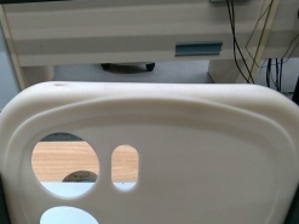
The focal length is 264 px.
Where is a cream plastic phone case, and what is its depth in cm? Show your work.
Pixel: (171, 193)
Edges: (4, 182), (298, 182)
Apparent size = 298 - 4 = 294 px
Actual size ~ 8.1 cm
Distance from the camera = focal length * actual size / apparent size = 264 * 8.1 / 294 = 7.3 cm
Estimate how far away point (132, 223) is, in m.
0.077
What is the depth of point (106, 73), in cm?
193.3
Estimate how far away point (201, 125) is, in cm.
6.4
